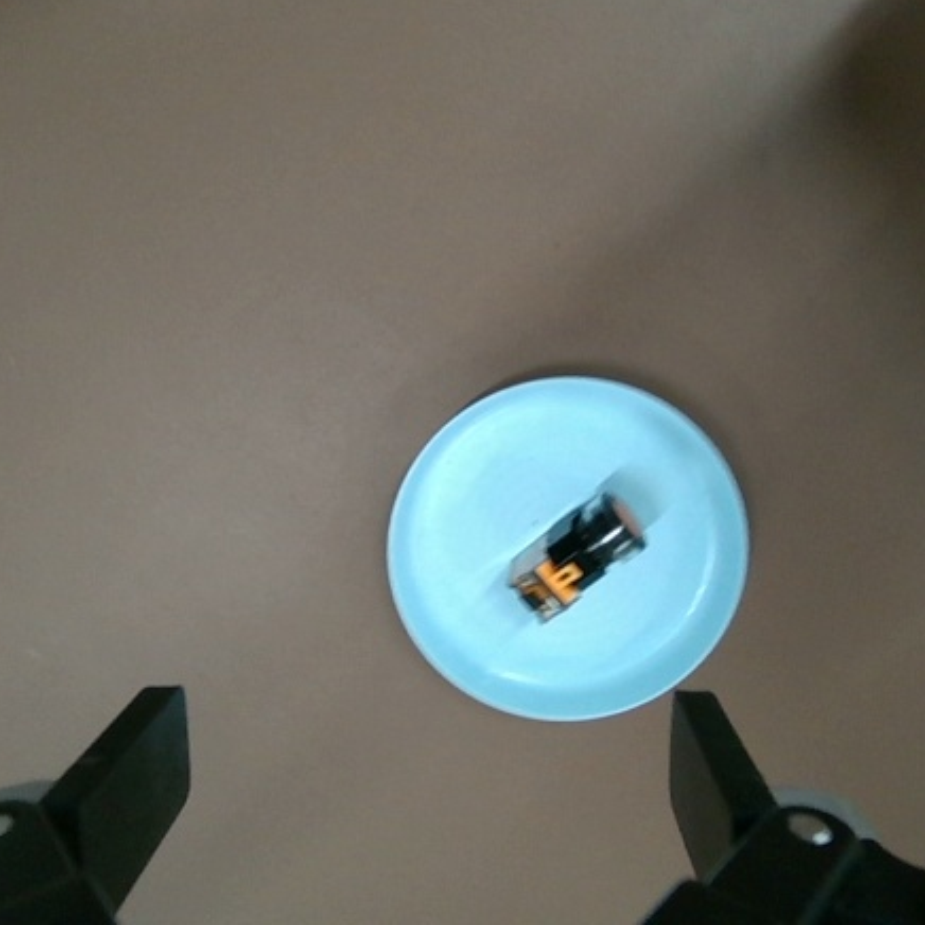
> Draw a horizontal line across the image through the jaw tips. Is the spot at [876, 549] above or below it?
In the image, the spot at [876, 549] is above the jaw tips.
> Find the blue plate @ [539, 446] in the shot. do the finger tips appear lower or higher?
In the shot, the finger tips appear lower than the blue plate @ [539, 446].
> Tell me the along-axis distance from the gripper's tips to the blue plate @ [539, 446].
I'd say 0.268 metres.
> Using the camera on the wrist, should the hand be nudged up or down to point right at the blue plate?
Looks like up.
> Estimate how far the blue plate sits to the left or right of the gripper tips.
For the blue plate: 0.040 metres right.
